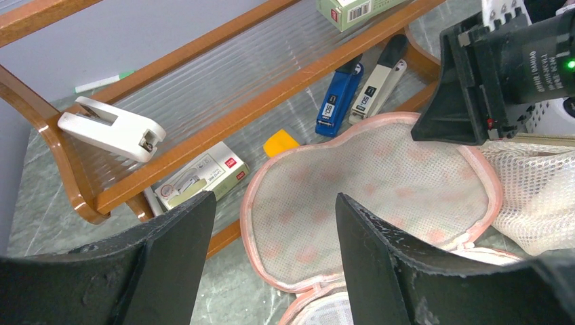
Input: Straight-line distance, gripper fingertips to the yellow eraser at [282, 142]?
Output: roughly 10.7 inches
